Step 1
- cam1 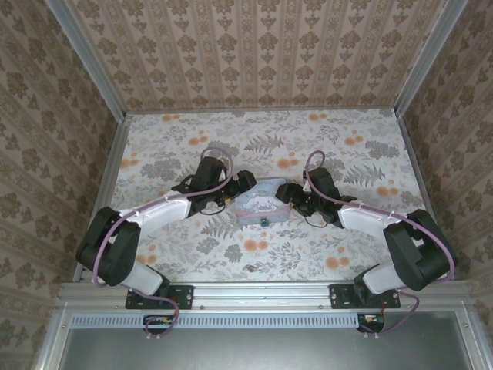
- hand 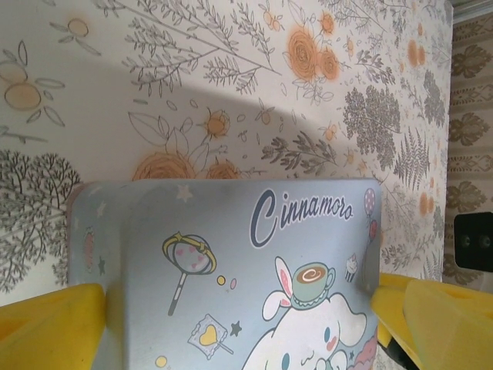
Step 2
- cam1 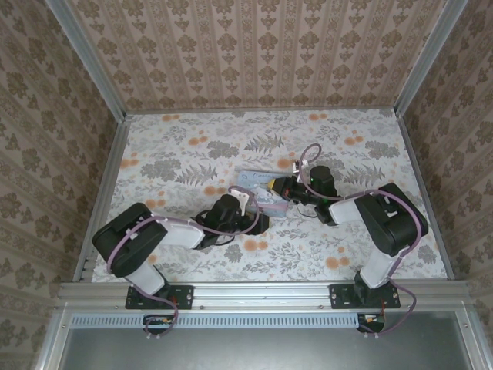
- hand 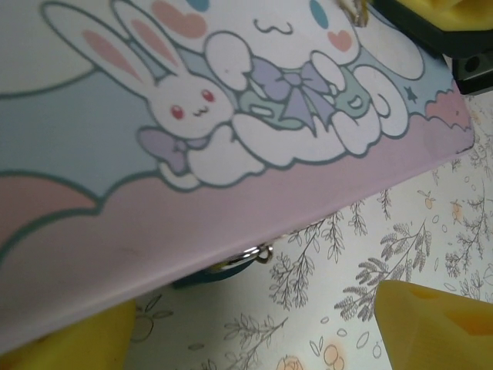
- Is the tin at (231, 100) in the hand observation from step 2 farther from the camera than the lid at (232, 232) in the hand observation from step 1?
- no
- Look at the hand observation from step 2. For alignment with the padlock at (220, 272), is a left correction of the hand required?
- yes
